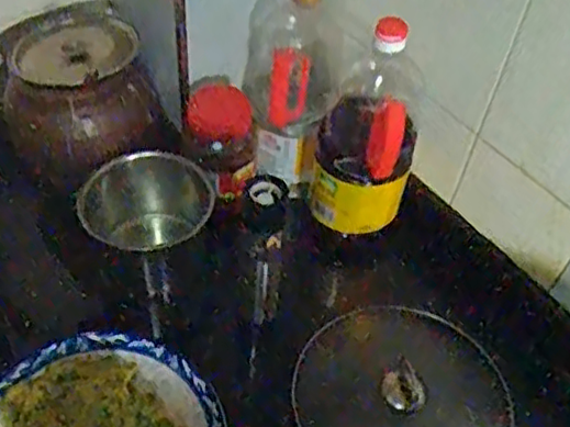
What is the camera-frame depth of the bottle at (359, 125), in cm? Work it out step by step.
Edge pixels: (389, 15), (347, 234)
Real span parallel to the image plane: about 26.0 cm
Span in the image = sqrt((389 - 347)^2 + (234 - 15)^2) = 223 px
Focal length: about 690 px
Distance from the camera = focal length * real span / span in the image = 690 * 26.0 / 223 = 80.4 cm
